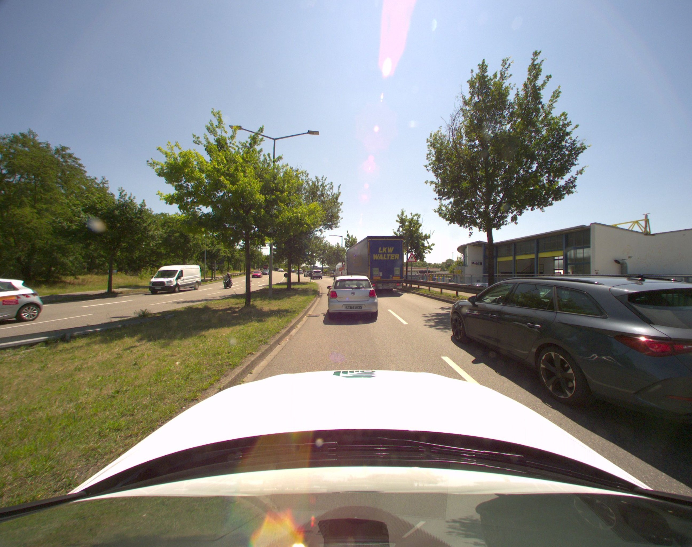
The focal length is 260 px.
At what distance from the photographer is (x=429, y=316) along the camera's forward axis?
346 inches

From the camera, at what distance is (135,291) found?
23.1 meters

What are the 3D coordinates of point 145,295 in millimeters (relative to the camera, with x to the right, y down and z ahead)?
(-17282, 1919, 21752)

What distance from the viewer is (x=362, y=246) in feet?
58.8

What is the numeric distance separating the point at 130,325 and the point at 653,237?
3455 cm

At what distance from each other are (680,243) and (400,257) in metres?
24.5

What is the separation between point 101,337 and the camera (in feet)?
19.3

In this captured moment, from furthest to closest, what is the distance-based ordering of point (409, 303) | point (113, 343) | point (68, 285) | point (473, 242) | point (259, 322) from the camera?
1. point (473, 242)
2. point (68, 285)
3. point (409, 303)
4. point (259, 322)
5. point (113, 343)

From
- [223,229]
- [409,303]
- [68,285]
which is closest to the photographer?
[223,229]

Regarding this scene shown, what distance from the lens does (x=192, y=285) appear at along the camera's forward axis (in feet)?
83.8

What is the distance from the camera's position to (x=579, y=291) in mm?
3033

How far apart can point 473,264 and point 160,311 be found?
34.0 meters

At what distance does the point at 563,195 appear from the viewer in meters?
9.37

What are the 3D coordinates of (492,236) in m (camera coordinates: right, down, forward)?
(5.97, -1.47, 10.88)

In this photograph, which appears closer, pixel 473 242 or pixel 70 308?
pixel 70 308

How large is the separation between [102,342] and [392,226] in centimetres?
2007

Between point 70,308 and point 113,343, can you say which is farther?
point 70,308

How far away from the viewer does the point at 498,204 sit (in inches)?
395

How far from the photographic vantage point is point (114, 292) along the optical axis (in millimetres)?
20904

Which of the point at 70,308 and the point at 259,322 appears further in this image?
the point at 70,308

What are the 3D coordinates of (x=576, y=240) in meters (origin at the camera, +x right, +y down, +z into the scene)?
(19.68, -2.70, 22.58)

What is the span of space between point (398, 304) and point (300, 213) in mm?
5910

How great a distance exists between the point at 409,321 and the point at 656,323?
5.51m
